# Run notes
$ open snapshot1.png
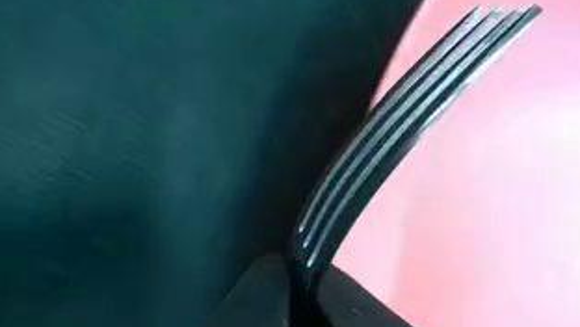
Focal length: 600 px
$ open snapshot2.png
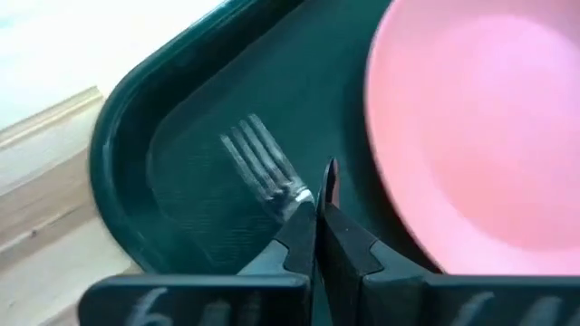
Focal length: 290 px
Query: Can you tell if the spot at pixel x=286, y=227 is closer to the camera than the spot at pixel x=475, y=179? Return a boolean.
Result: true
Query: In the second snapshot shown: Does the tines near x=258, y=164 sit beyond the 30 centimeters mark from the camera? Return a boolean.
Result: false
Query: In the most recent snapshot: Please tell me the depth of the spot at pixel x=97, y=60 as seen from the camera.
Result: It's about 17.3 centimeters away.
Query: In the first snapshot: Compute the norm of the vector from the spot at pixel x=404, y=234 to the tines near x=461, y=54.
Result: roughly 6.5 centimeters
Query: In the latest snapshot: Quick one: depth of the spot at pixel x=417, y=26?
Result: That's 19.8 centimeters.
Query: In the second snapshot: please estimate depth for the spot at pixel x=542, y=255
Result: About 18.3 centimeters from the camera.
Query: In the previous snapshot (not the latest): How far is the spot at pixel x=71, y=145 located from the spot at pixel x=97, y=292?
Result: I get 3.1 centimeters.
